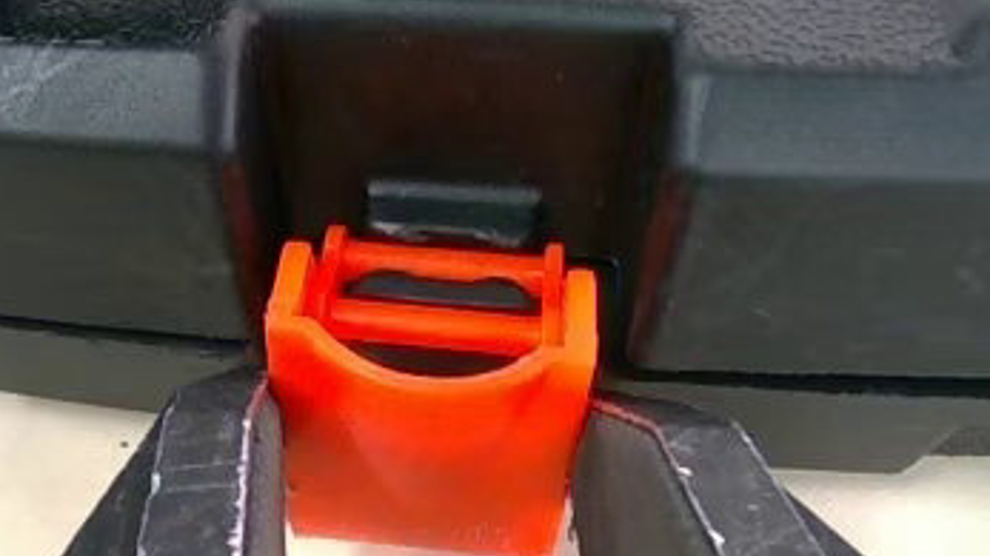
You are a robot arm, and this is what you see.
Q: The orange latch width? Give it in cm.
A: 2.5
